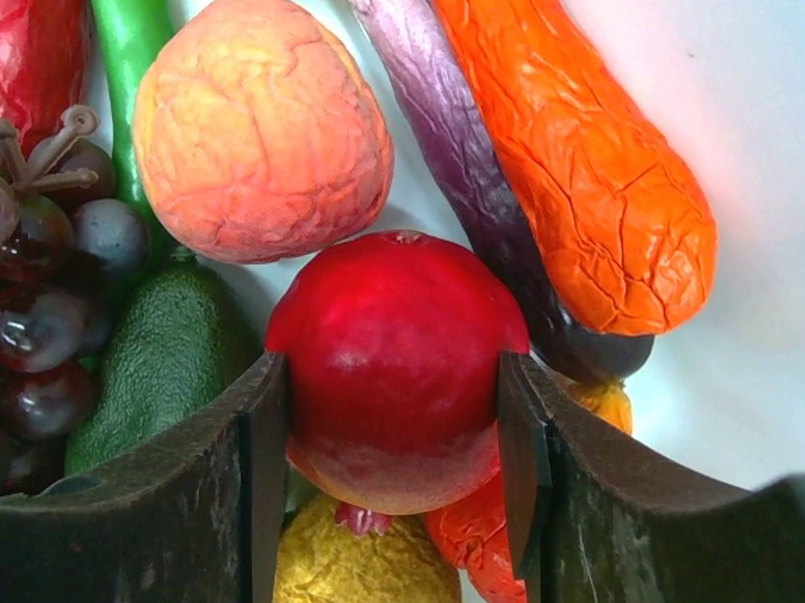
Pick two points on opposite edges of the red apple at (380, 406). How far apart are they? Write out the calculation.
True span ≈ 6.6 cm
Edge pixels: (354, 505), (425, 235)
Span in pixels = sqrt((425 - 354)^2 + (505 - 235)^2) = 279 px
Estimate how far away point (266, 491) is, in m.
0.106
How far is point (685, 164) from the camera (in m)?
0.131
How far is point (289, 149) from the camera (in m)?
0.132
